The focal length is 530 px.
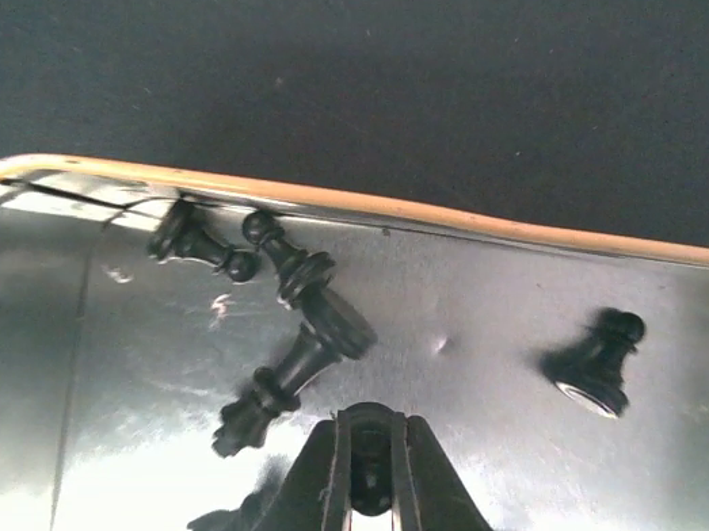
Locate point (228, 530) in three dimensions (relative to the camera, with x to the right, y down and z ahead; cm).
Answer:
(-3.0, 6.4, 12.7)

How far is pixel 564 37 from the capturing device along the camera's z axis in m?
0.136

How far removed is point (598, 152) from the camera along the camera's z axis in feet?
0.443

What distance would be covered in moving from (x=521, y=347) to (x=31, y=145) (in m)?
0.135

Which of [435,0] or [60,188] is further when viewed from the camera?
[435,0]

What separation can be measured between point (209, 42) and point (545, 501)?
145mm

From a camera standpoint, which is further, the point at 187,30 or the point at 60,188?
the point at 187,30

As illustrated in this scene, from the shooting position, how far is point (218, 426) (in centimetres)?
13.2

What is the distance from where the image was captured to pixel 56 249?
13.4 centimetres

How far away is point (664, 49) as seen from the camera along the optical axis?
0.136 m

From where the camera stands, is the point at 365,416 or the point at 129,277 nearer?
the point at 365,416

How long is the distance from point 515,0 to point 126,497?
16.1cm

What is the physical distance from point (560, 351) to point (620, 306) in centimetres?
1.9

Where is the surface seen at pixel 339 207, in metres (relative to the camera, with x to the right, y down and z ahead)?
(-0.002, -0.009, 0.081)

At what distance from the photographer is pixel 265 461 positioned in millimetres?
132

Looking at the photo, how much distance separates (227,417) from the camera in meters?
0.123

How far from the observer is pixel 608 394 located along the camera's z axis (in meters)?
0.118
